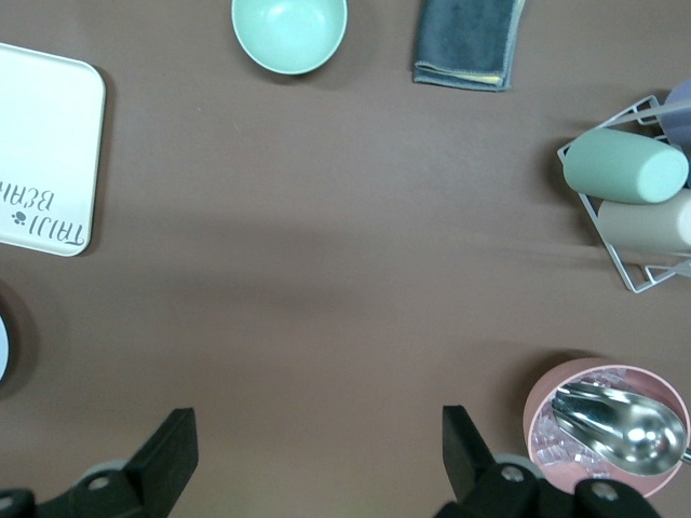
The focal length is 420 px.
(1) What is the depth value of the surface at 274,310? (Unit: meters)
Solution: Approximately 0.599 m.
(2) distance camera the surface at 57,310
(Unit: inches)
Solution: 24.1 in or so.
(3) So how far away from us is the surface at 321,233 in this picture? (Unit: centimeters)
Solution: It's roughly 57.7 cm from the lens.
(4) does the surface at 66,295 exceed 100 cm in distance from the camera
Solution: no
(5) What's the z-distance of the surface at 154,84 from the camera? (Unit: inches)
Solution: Roughly 21.7 in.
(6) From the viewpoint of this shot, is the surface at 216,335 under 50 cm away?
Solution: no
